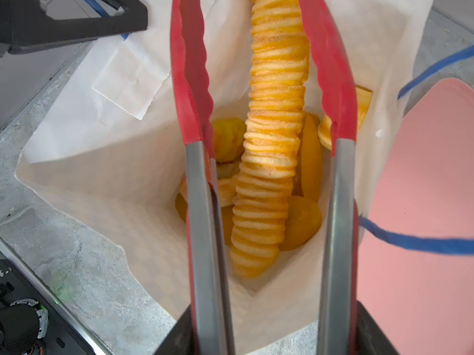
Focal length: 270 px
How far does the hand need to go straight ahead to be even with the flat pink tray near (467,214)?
~264 mm.
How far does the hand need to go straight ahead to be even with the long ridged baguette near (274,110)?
~187 mm.
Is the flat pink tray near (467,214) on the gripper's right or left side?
Right.
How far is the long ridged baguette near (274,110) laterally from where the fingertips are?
Left by 3 mm.
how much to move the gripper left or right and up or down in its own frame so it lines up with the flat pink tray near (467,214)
Right by 279 mm and down by 160 mm.
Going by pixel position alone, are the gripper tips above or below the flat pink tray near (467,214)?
Below.
